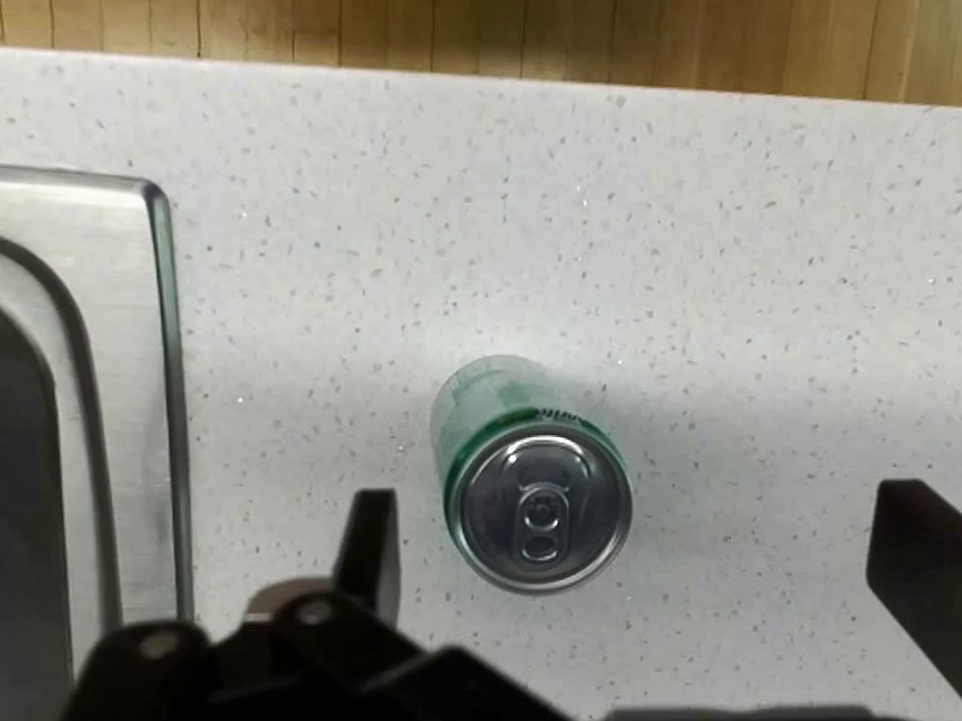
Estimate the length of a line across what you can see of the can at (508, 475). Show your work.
Actual size ≈ 5.2 cm
Endpoints: (442, 487), (619, 457)
Size in pixels = √((619 − 442)² + (487 − 457)²) = 180 px
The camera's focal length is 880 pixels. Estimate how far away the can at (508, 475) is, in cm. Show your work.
Depth = focal length × actual size ÷ size in pixels = 880 × 5.2 ÷ 180 = 25.4 cm
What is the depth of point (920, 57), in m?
1.17
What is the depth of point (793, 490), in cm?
37.6
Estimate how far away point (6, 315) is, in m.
0.34
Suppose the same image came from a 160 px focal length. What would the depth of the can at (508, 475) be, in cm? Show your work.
Depth = focal length × actual size ÷ size in pixels = 160 × 5.2 ÷ 180 = 4.6 cm
